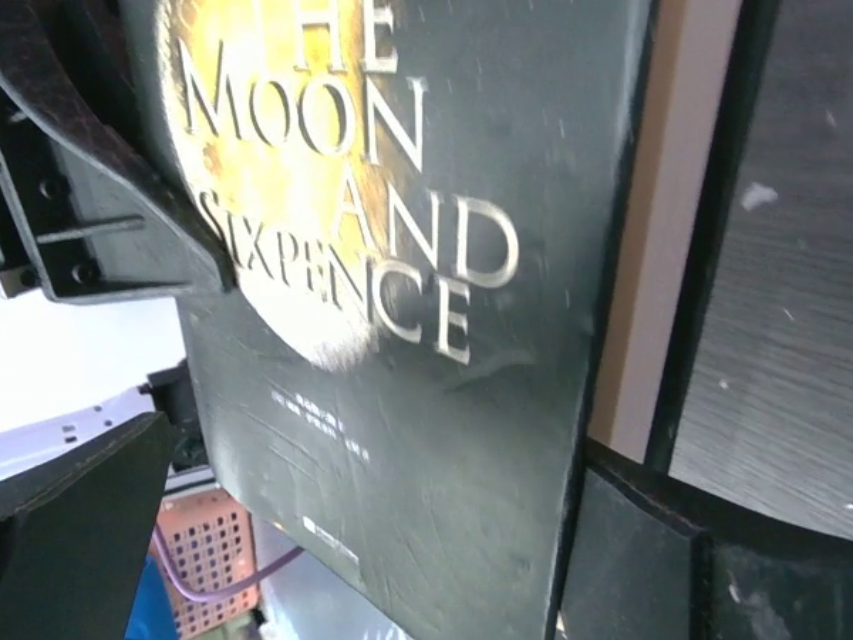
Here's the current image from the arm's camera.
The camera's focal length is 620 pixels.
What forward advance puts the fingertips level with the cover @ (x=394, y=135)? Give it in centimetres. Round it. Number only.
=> 2
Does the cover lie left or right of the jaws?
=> right
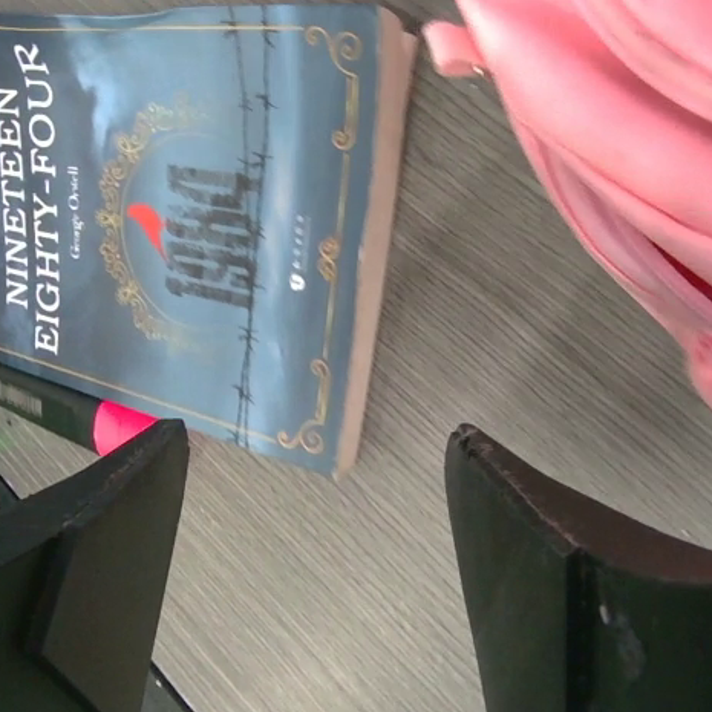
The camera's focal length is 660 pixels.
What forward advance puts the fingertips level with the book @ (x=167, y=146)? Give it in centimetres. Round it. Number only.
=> 12
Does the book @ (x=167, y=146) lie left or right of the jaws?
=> left
